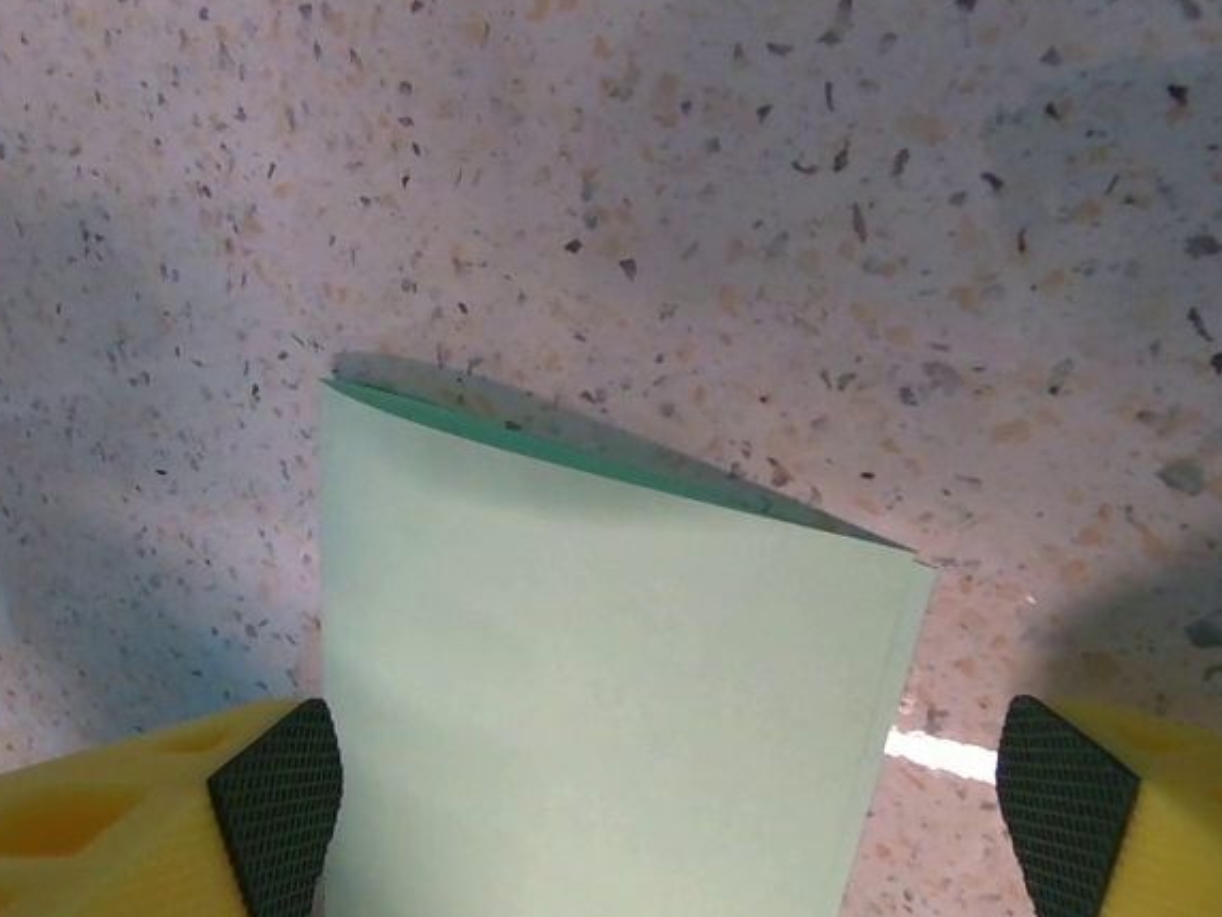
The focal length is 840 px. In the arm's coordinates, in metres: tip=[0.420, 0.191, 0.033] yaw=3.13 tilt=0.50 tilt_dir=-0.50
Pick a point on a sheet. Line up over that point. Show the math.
Sheet: at (612, 702)
Spot straight below the gripper: (741, 650)
Gap right in the image ≈ -0.021 m
Gap up in the image ≈ -0.013 m
Image right, in the arm's axes = (cos(yaw), sin(yaw)) = (cos(3.13), sin(3.13)) = (-1.000, 0.012)
Image up, in the arm's axes = (-sin(yaw), cos(yaw)) = (-0.012, -1.000)
Move = gap right · image right + gap up · image up = -0.021 · (-1.000, 0.012) + (-0.013) · (-0.012, -1.000) = (0.021, 0.013) m
Target = tip + move = (0.420, 0.191) + (0.021, 0.013) = (0.441, 0.204) m
Length of the move = √(0.021² + 0.013²) = 0.025 m
Lined up before moving (within 0.02 m)? 0.025 ≥ 0.02, so no
